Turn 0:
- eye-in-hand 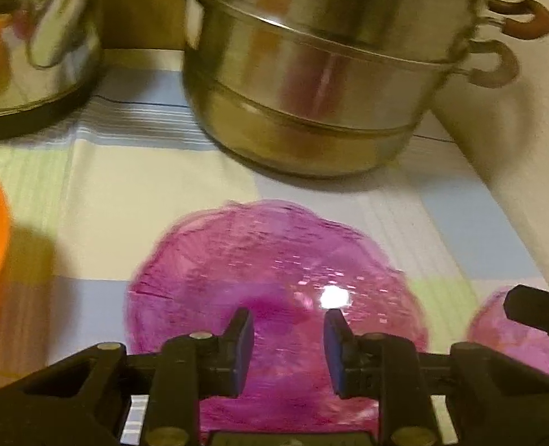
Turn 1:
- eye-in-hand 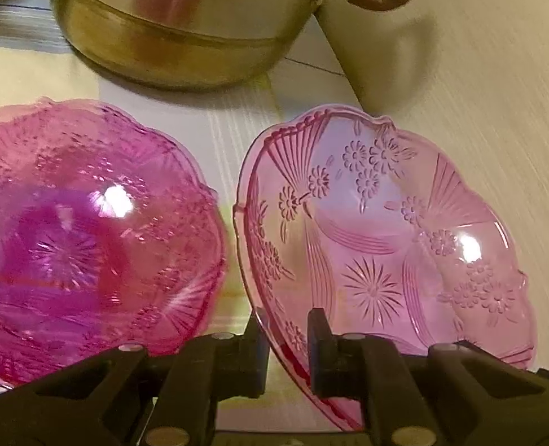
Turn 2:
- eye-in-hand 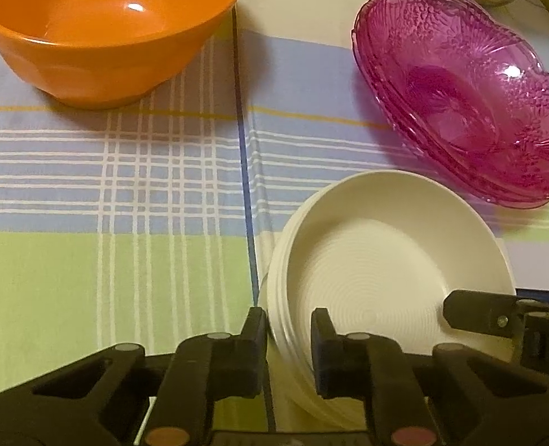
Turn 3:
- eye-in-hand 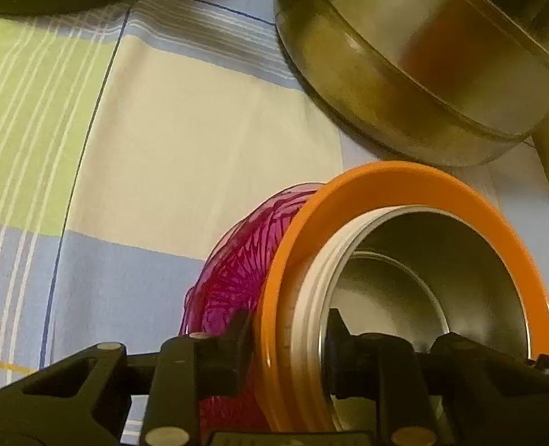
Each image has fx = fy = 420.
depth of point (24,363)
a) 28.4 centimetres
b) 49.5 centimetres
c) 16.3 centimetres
c)
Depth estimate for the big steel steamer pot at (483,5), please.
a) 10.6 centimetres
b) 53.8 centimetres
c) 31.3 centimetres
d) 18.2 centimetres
d)
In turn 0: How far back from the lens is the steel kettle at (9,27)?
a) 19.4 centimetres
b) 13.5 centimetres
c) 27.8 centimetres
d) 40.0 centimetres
c)
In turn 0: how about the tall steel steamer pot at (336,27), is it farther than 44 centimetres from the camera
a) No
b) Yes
a)
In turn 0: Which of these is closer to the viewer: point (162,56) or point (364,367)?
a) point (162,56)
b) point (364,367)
b)
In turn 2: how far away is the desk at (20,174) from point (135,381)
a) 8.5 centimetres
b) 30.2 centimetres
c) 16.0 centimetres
c)
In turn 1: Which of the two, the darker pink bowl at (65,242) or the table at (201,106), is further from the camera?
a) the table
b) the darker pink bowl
a)
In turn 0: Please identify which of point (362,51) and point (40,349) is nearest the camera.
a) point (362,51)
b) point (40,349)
b)
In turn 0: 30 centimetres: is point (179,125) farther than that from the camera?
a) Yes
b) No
a)
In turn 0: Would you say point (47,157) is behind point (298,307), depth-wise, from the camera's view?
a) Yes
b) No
a)
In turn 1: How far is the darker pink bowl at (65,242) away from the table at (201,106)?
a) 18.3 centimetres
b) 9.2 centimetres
a)
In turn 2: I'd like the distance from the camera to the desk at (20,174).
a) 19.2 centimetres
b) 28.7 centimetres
a)
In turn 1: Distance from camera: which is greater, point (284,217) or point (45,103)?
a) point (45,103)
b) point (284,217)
a)
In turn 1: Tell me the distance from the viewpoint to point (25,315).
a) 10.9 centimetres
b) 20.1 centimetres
b)
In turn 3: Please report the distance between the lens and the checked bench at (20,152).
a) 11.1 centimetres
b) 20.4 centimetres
b)
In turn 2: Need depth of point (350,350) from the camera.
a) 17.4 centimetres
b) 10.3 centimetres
b)
